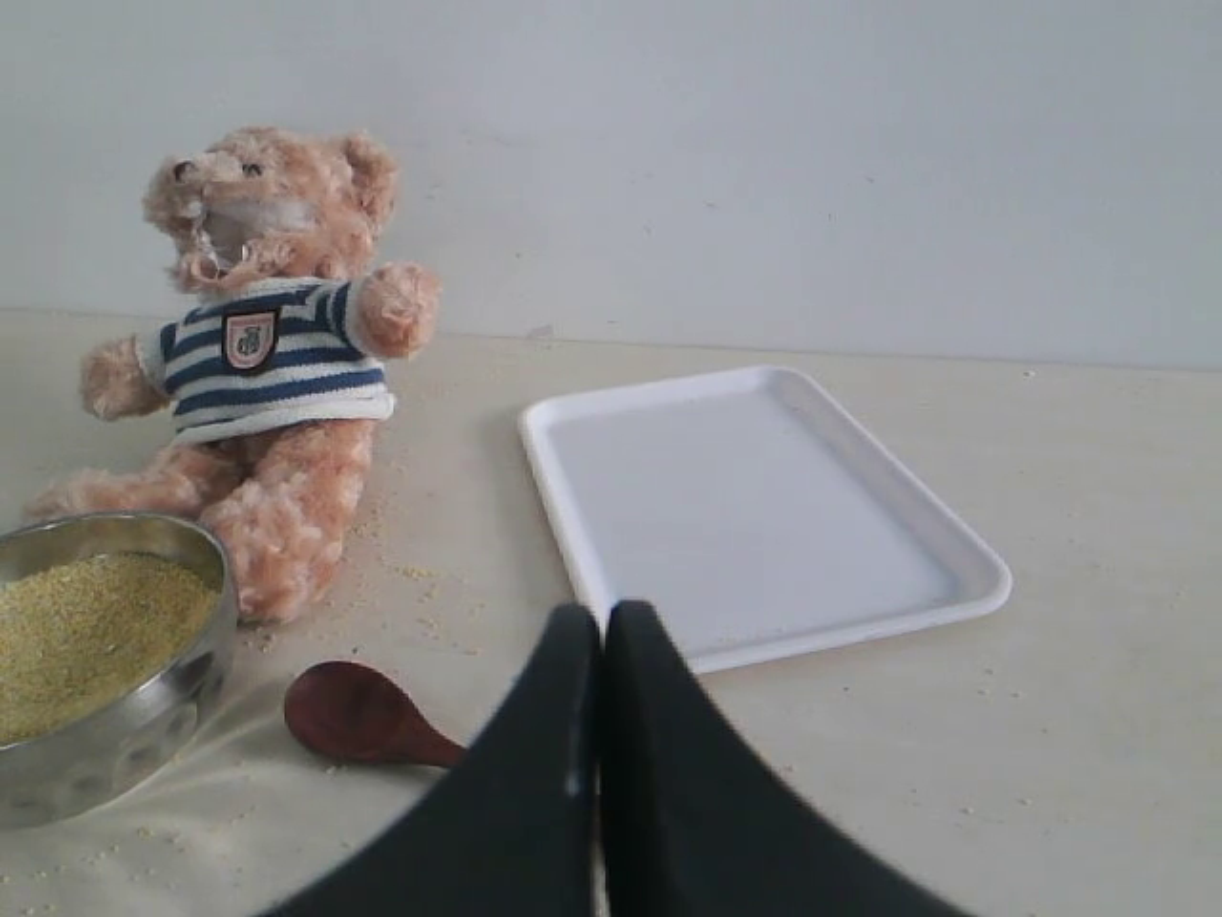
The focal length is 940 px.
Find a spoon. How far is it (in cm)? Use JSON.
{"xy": [350, 715], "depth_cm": 37.5}
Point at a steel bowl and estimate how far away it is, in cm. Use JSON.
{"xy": [65, 772], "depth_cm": 31.1}
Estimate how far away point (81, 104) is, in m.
0.697
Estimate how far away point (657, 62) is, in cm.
60.2
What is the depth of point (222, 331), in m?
0.450
